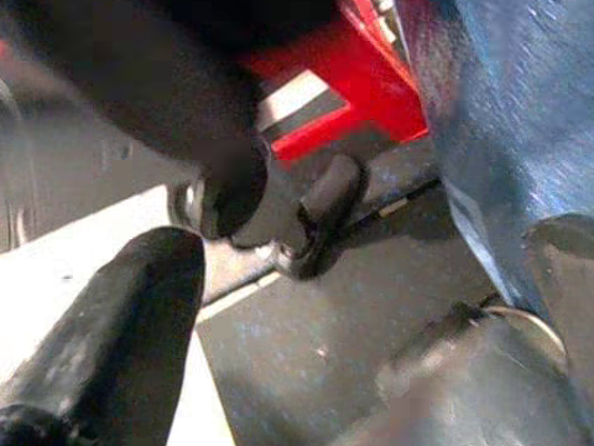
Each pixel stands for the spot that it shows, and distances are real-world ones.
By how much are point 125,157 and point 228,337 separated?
1.866 ft

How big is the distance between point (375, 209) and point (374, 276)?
0.301ft

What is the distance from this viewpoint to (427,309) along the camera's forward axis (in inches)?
25.13

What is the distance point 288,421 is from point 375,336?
17.7cm

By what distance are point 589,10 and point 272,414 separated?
2.325 feet

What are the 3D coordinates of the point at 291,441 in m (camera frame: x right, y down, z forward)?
(-0.007, 0.300, 0.705)

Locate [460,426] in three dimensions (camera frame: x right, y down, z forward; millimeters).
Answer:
(45, 56, 137)

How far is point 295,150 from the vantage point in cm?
64.8

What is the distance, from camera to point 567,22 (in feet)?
0.350

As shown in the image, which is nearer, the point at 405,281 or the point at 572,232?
the point at 572,232

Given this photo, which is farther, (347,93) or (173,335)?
(347,93)

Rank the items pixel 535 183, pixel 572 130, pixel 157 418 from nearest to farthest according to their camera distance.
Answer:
pixel 157 418
pixel 572 130
pixel 535 183

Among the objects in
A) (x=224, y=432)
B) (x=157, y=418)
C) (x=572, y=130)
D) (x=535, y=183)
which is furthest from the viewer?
(x=224, y=432)

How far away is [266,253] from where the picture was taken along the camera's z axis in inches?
29.66

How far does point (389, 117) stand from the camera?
60.4 cm

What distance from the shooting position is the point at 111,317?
0.225ft

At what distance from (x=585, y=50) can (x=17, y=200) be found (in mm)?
213

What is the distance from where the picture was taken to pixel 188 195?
341 millimetres

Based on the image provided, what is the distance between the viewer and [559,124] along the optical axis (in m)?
0.137

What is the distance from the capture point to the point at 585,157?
0.433ft

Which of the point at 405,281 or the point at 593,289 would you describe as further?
the point at 405,281

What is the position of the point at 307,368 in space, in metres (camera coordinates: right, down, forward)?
(0.015, 0.201, 0.706)
